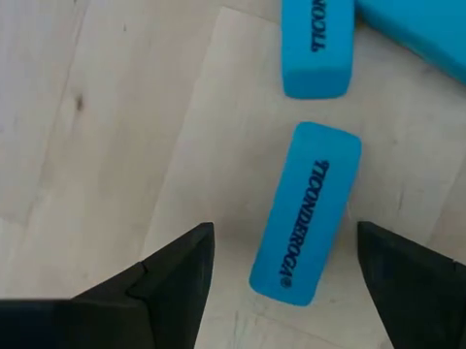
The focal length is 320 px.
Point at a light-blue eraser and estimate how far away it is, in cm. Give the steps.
Location: (321, 166)
Opposite edges: (280, 299), (332, 128)
Size in the image = √((332 - 280)² + (299 - 128)²) = 179 px
Real size ≈ 5.4 cm
Depth = focal length × real size / size in the image = 320 × 5.4 / 179 = 9.7 cm
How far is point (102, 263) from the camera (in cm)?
10.9
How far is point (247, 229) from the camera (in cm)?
10.2
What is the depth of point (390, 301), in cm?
8.5
